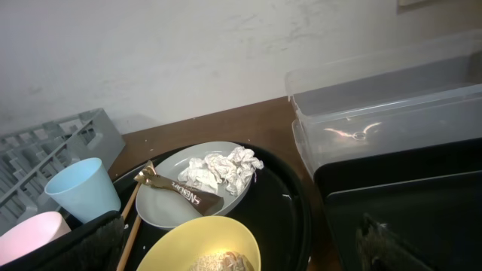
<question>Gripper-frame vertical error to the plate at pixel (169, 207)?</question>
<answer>17.7cm down</answer>
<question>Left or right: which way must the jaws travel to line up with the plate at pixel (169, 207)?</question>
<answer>Left</answer>
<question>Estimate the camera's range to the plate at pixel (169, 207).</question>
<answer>36.1cm</answer>
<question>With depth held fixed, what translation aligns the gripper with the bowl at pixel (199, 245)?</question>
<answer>4.4cm to the left, 15.3cm down</answer>
